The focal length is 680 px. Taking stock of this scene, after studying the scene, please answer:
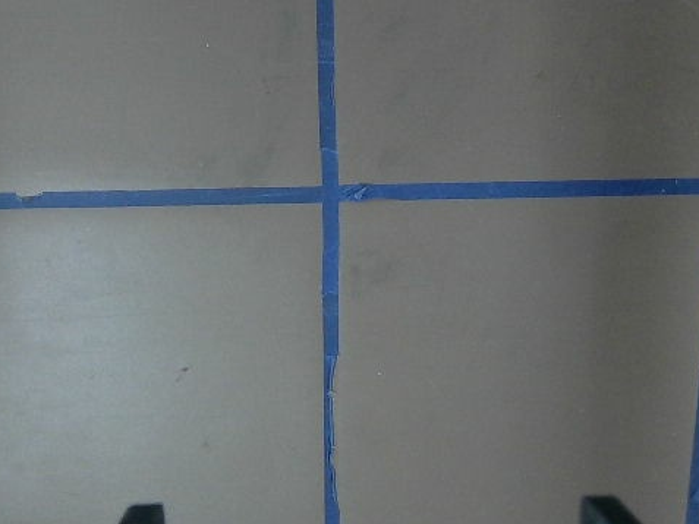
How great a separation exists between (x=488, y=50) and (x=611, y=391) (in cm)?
22.6

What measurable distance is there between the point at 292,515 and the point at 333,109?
0.864 ft

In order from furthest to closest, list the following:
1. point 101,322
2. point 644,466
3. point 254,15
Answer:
point 644,466 > point 101,322 > point 254,15

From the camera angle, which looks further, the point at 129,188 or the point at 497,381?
the point at 497,381

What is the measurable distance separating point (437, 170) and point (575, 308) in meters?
0.12

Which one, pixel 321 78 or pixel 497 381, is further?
pixel 497 381

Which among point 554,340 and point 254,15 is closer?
point 254,15

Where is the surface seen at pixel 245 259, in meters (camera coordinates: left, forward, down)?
(0.064, 0.416, -0.001)

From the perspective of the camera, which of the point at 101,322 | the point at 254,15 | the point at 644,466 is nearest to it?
the point at 254,15

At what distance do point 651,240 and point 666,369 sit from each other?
8.4cm

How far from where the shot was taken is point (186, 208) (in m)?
0.41

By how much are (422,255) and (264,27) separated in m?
0.16

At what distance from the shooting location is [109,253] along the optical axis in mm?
411

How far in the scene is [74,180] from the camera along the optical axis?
403 mm

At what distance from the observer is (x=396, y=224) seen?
415 millimetres

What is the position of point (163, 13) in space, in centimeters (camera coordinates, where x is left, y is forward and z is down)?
(10.7, 38.9, -14.3)

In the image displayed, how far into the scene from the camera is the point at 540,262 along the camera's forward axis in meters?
0.42

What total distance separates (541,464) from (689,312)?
0.437 ft

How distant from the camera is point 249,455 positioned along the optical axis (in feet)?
1.44

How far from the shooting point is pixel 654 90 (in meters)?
0.41

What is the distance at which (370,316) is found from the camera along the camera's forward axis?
425mm

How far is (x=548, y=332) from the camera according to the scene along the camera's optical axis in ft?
1.42

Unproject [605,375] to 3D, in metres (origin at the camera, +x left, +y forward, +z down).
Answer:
(-0.162, 0.438, 0.072)
